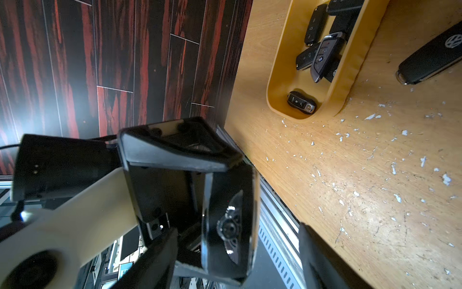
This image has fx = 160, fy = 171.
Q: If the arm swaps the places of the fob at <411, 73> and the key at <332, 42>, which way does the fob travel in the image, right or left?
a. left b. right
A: a
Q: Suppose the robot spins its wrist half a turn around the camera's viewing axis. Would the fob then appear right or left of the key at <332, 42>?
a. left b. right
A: a
